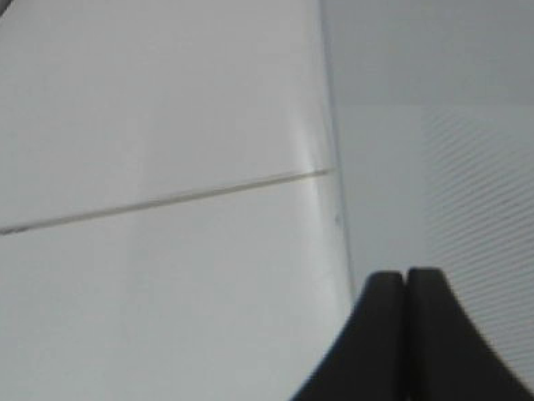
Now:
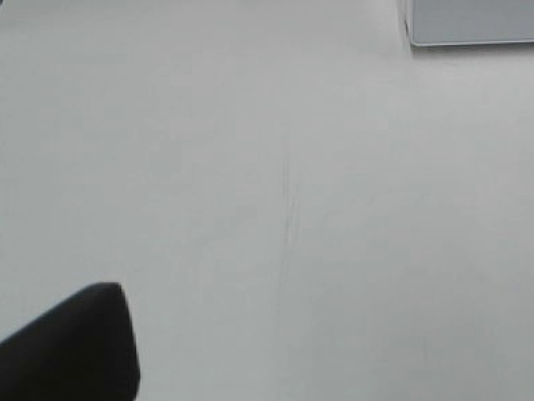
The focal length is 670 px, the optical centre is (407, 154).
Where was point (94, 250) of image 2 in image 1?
out of view
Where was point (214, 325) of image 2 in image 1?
out of view
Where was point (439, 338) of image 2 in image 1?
out of view
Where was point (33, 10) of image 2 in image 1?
out of view
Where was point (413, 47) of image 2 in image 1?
out of view
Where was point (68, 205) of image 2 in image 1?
out of view
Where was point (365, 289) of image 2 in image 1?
out of view
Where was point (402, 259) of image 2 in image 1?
out of view
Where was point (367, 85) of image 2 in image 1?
out of view
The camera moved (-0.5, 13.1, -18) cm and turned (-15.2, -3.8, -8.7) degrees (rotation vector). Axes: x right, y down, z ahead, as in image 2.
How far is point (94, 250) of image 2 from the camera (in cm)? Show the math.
In image 1: out of view, so can't triangulate
Estimated depth ≈ 44.2 cm
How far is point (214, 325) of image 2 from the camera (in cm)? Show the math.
In image 1: out of view, so can't triangulate
Estimated depth ≈ 40.6 cm
